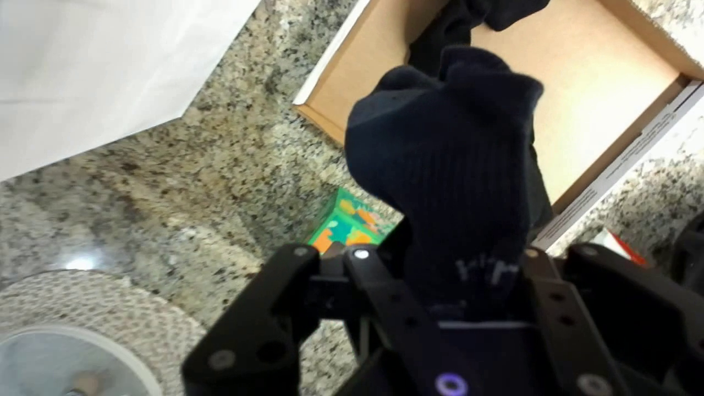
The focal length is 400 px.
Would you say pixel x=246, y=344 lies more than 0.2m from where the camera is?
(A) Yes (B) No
(B) No
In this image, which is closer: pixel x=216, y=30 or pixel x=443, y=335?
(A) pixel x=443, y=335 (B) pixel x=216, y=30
(A) pixel x=443, y=335
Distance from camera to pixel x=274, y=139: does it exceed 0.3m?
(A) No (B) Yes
(B) Yes
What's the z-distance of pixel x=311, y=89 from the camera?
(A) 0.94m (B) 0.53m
(B) 0.53m
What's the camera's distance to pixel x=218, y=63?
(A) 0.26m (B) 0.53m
(B) 0.53m
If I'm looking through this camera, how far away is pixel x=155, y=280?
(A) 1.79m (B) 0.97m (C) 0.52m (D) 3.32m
(C) 0.52m
